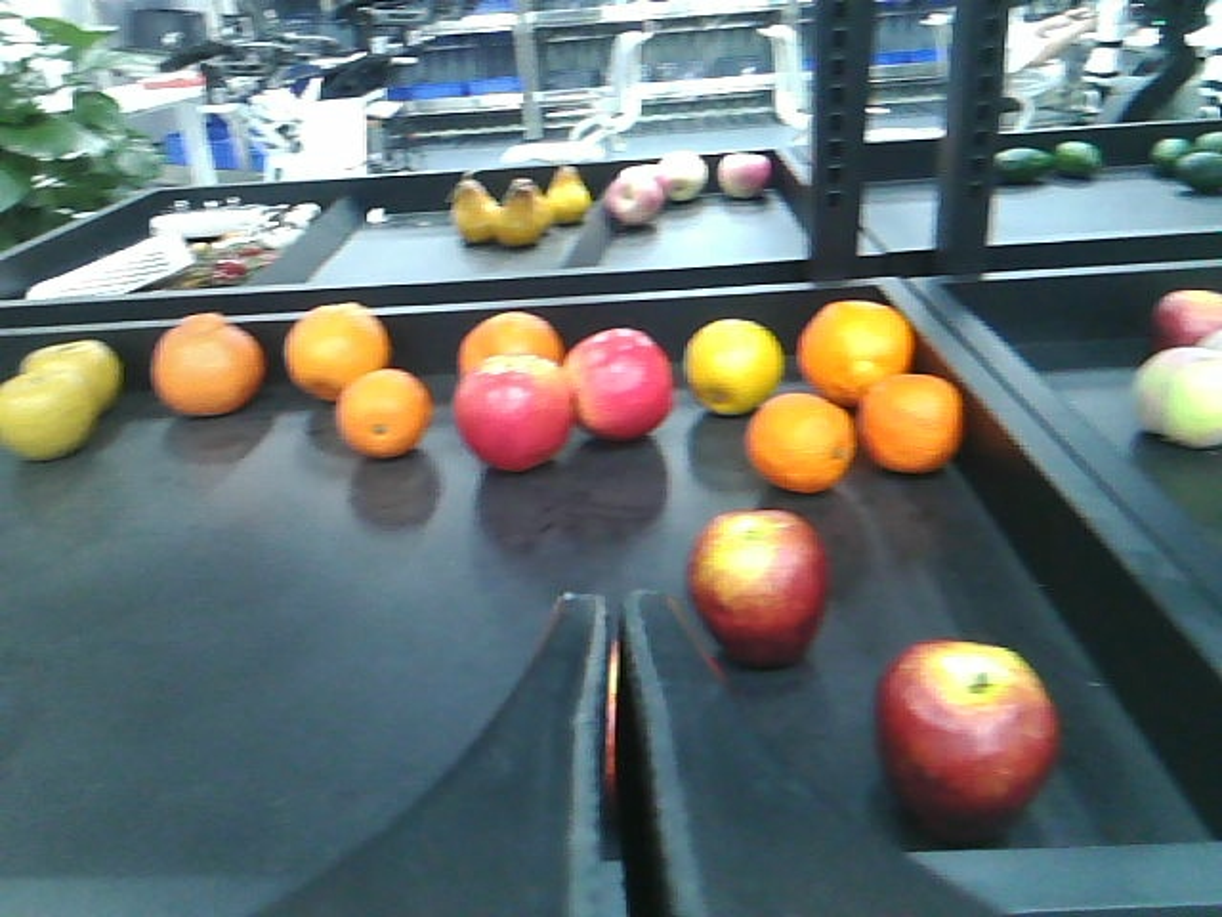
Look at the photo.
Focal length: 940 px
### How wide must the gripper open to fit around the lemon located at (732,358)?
8.7 cm

